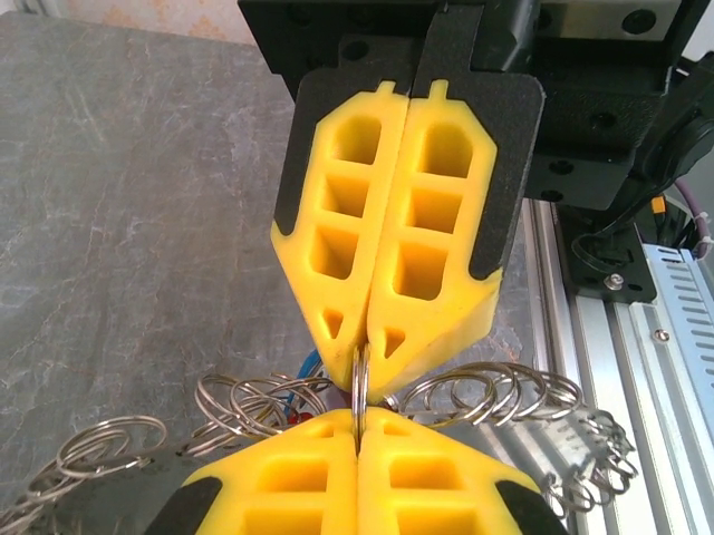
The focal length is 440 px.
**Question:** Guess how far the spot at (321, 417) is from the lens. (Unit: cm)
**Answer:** 8.5 cm

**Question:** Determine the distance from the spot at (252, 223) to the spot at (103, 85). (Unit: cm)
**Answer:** 29.8 cm

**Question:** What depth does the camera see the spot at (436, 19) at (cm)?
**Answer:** 9.3 cm

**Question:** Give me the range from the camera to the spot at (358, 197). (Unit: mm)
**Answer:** 99 mm

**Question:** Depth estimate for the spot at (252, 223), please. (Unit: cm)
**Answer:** 38.1 cm

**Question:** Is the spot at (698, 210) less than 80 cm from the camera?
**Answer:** yes

